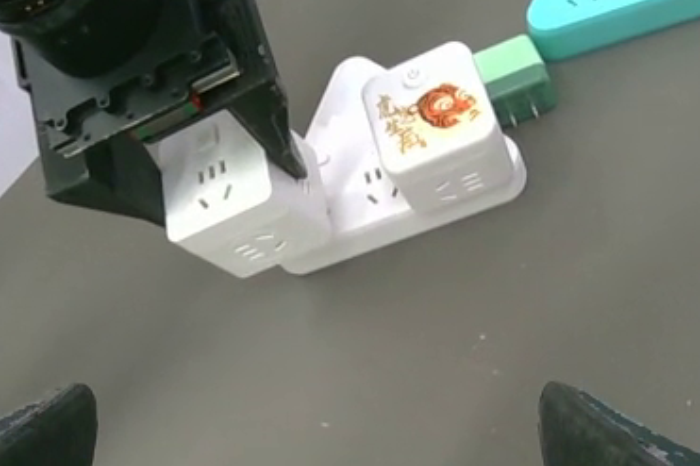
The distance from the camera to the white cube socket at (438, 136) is 343 mm.
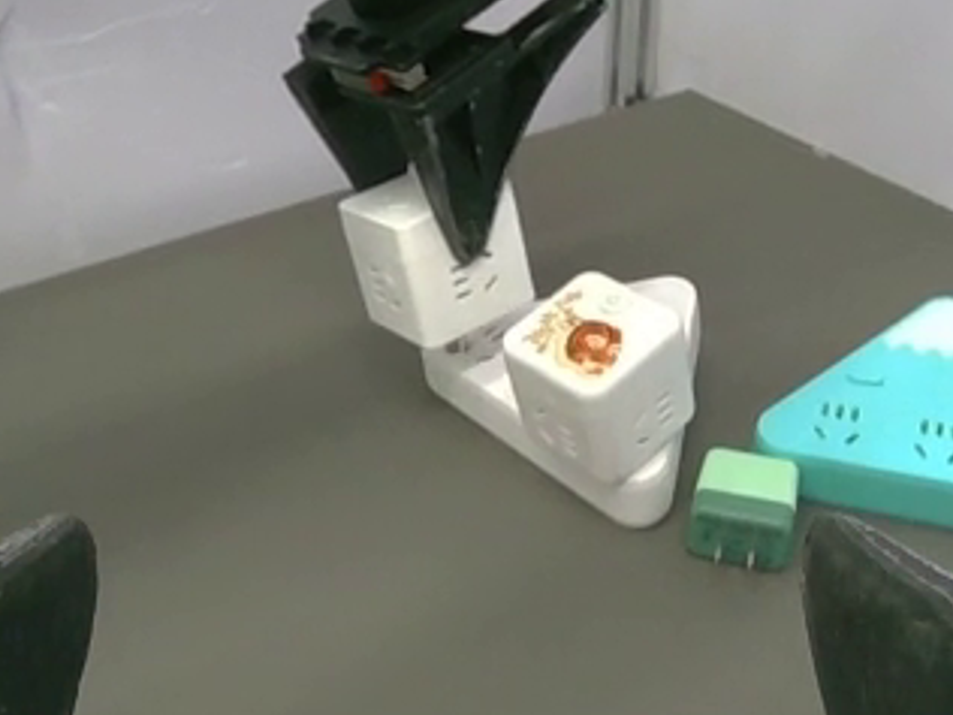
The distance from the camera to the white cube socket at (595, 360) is 458 mm.
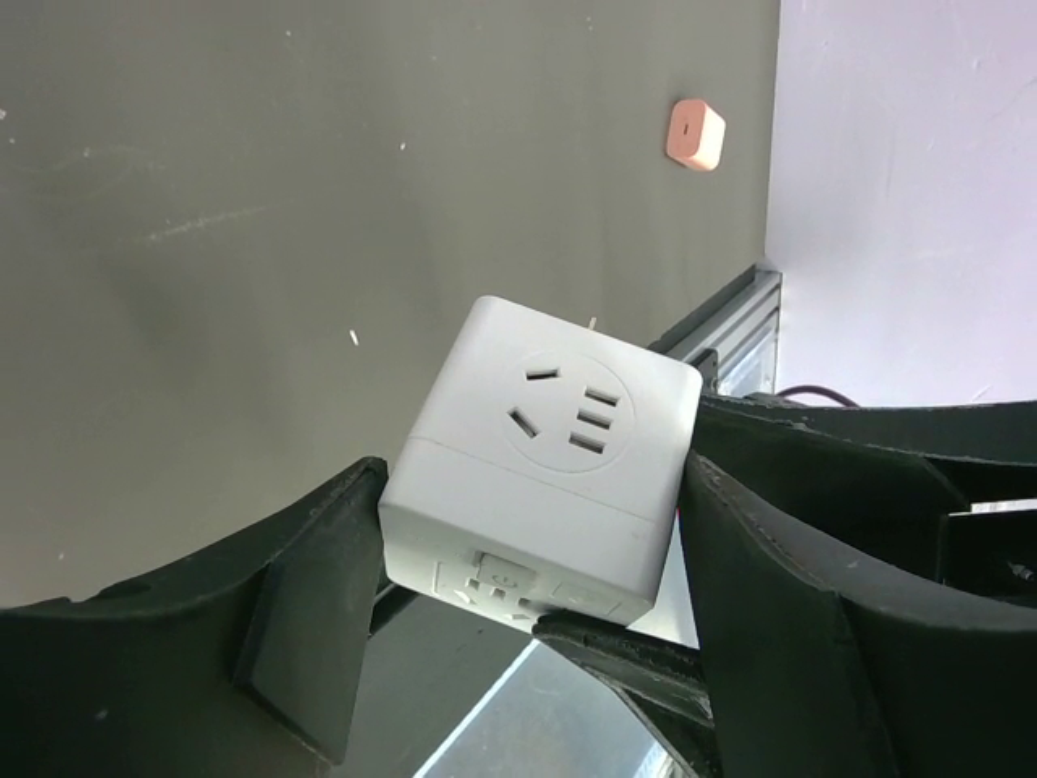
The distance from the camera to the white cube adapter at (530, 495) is 127 mm.
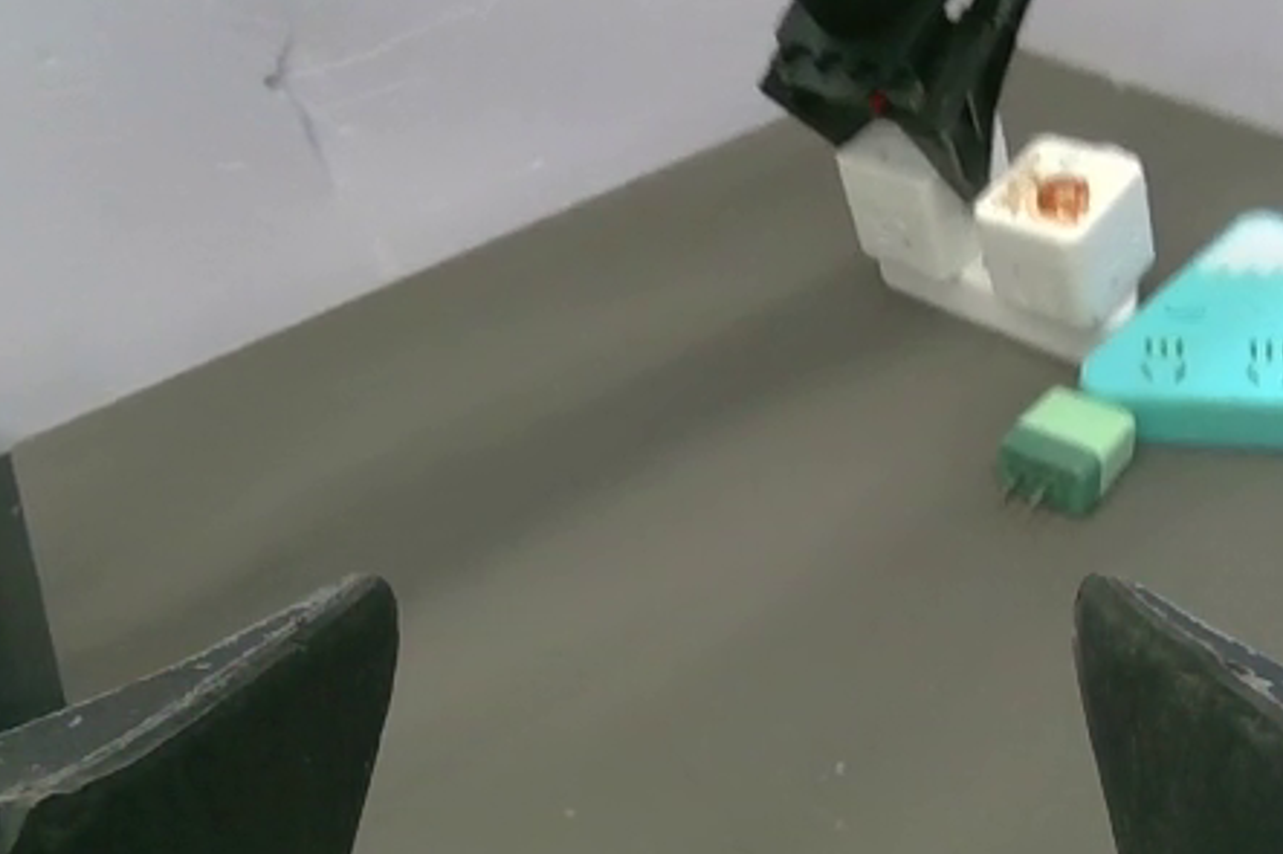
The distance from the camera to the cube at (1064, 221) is 479 mm.
